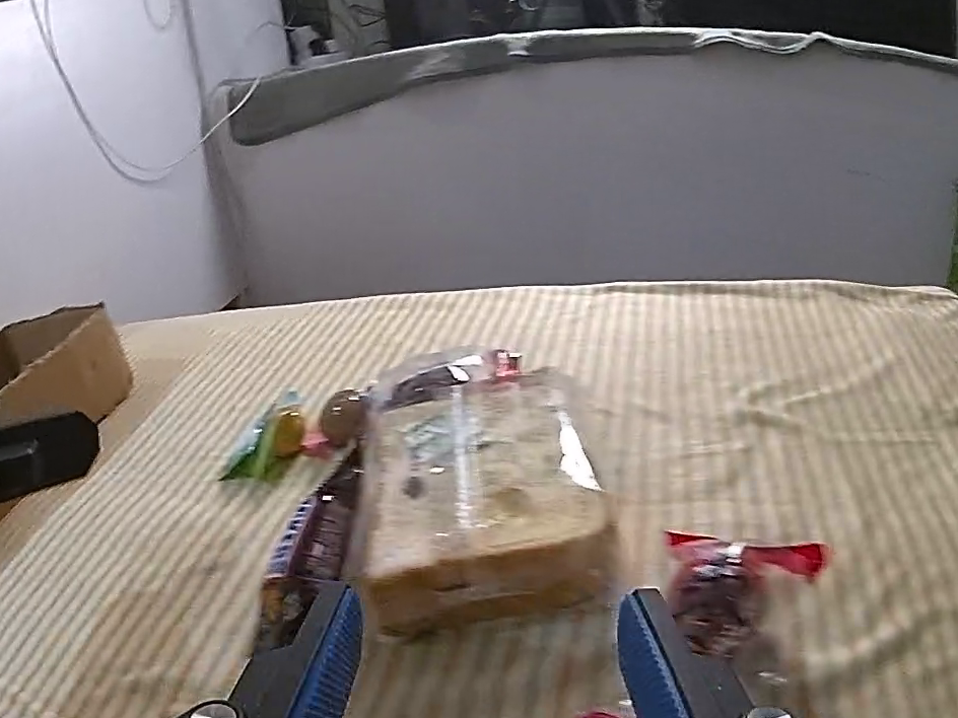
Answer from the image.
which direction in depth does the box at (61,359) travel to get to the bread: farther from the camera or closer to it? Closer
Does the box at (61,359) need to move down or up in the image so that it reaches the bread? Down
If the robot picked up the bread, which horizontal direction would it need to carry it to reach the box at (61,359)? Left
Would the bread be narrow enough to fit between fingers spread 5 cm apart? True or false? False
